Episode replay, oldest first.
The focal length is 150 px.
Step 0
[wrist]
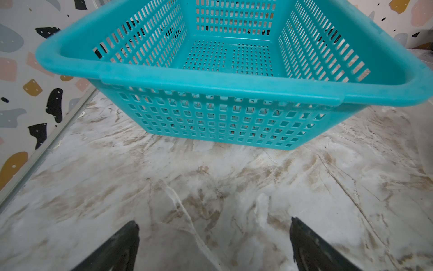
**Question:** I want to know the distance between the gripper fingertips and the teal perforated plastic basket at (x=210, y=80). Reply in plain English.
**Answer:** Distance from the fingertips to the teal perforated plastic basket at (x=210, y=80): 0.082 m.

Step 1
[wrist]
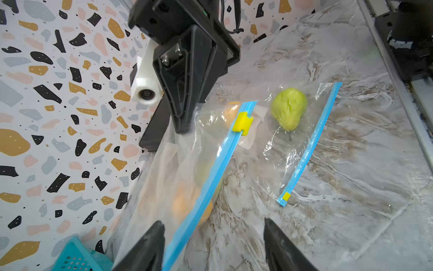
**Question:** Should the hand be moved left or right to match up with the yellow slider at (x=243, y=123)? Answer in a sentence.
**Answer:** Compared with the jaws, the yellow slider at (x=243, y=123) is off to the right.

